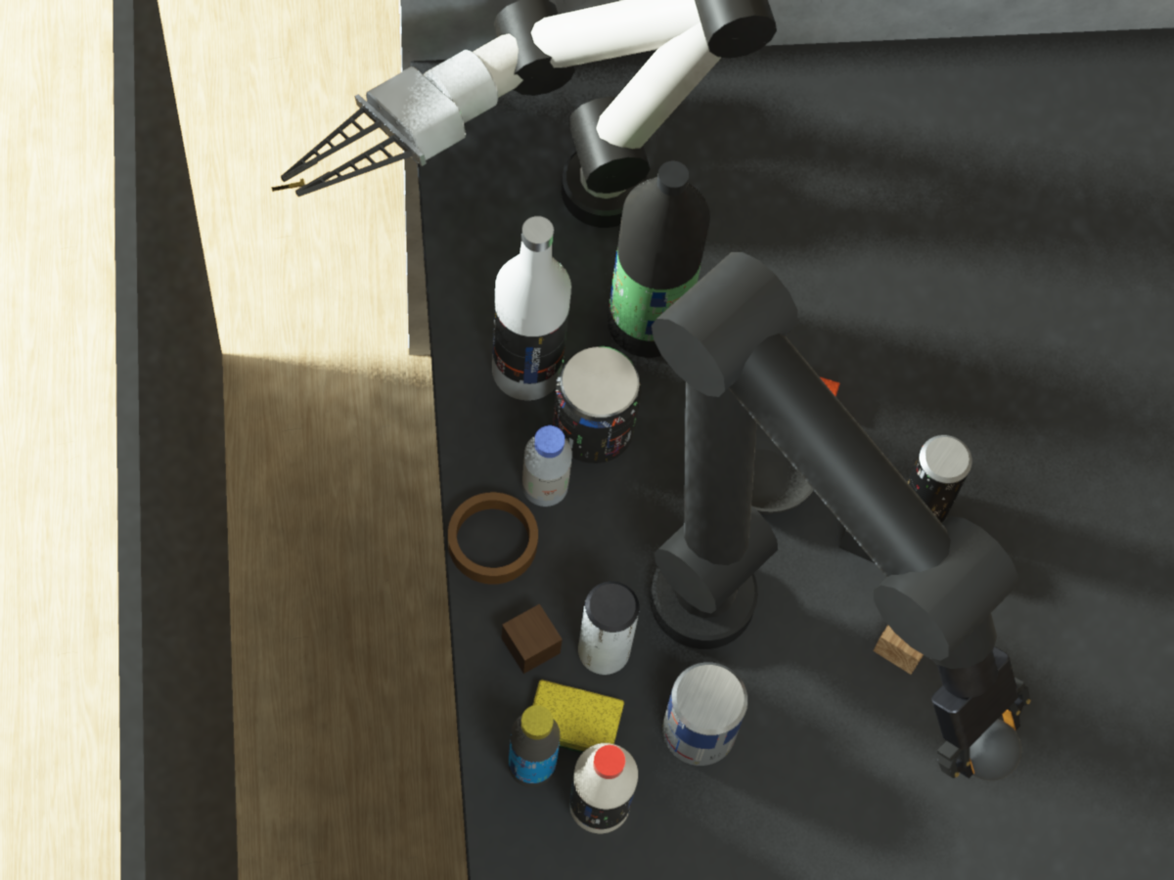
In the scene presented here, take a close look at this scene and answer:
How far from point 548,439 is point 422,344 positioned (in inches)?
39.26

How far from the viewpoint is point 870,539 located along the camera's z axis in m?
1.965

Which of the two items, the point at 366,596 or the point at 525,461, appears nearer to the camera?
the point at 525,461

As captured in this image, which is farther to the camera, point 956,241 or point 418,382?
point 418,382

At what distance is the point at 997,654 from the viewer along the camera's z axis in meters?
2.086

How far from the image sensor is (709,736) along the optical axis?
2.284 m

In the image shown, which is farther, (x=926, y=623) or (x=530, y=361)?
(x=530, y=361)

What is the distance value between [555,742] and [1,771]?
1.119 metres

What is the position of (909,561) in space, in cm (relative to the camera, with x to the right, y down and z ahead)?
(26.7, 10.1, 196.0)

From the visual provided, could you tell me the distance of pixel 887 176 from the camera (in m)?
2.678

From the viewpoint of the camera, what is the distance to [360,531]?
10.718 ft

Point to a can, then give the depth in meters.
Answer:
(940, 473), 2.378 meters

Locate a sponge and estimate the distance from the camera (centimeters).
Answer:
(580, 715), 236.4 centimeters

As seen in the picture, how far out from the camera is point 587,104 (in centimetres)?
253.9

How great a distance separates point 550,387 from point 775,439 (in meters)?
0.599

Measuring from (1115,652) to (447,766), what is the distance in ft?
3.359

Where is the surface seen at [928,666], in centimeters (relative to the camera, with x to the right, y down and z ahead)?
(35.2, 23.3, 243.4)

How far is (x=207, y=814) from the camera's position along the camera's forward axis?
262.0 centimetres

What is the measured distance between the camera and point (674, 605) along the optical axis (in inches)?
94.81
